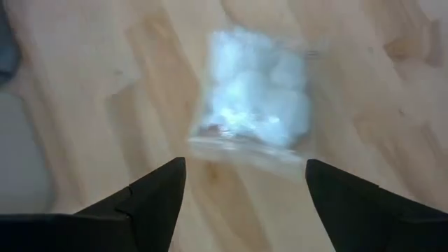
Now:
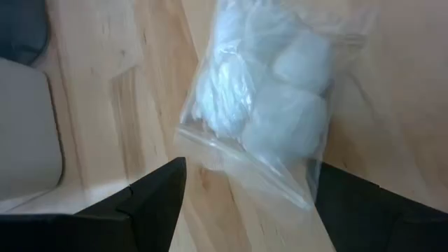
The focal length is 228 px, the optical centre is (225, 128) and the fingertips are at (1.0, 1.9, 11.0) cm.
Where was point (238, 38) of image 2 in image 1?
[243, 60]
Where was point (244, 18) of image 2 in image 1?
[244, 47]
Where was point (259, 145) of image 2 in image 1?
[273, 134]
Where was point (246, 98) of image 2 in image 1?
[256, 103]
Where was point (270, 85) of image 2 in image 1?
[270, 90]
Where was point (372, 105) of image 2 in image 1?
[329, 101]
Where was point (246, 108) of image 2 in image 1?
[256, 110]
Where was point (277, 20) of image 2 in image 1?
[267, 46]
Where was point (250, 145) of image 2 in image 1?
[266, 136]
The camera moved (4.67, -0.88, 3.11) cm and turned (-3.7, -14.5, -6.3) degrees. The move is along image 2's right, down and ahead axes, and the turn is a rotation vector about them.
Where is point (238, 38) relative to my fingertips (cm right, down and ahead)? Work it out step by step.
Match in image 1: (243, 60)
Lens distortion: small
With the camera's turn undone = (243, 60) rotated by (3.7, 14.5, 6.3) degrees = (314, 45)
Disparity in x = 314 - 238 = 76 px
Pixels from centre = 314 - 225 = 89 px
Depth = (focal length × move right - pixels from centre × move ahead) / disparity = (228 × 4.67 - 89 × 3.11) / 76 = (1064.76 - 276.79) / 76 = 787.97 / 76 = 10.4 cm
Right of the camera = (x - centre x) × depth / focal length = (238 - 225) × 10.4 / 228 = 0.6 cm
Down from the camera = (y - centre y) × depth / focal length = (38 - 128) × 10.4 / 228 = -4.1 cm
Offset = (right, down, depth) - fingertips = (0.6, -4.1, 10.4) - (1.0, 1.9, 11.0) = (-0.4, -6.0, -0.6) cm
If I closed now, would that point be between the fingertips? no
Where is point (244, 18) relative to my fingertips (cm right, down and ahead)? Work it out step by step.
Match in image 1: (244, 47)
Lens distortion: small
With the camera's turn undone = (244, 47) rotated by (3.7, 14.5, 6.3) degrees = (317, 31)
Disparity in x = 317 - 244 = 73 px
Pixels from centre = 317 - 225 = 92 px
Depth = (focal length × move right - pixels from centre × move ahead) / disparity = (228 × 4.67 - 92 × 3.11) / 73 = (1064.76 - 286.12) / 73 = 778.64 / 73 = 10.7 cm
Right of the camera = (x - centre x) × depth / focal length = (244 - 225) × 10.7 / 228 = 0.9 cm
Down from the camera = (y - centre y) × depth / focal length = (18 - 128) × 10.7 / 228 = -5.2 cm
Offset = (right, down, depth) - fingertips = (0.9, -5.2, 10.7) - (1.0, 1.9, 11.0) = (-0.1, -7.1, -0.3) cm
If I closed now, would that point be between the fingertips? no
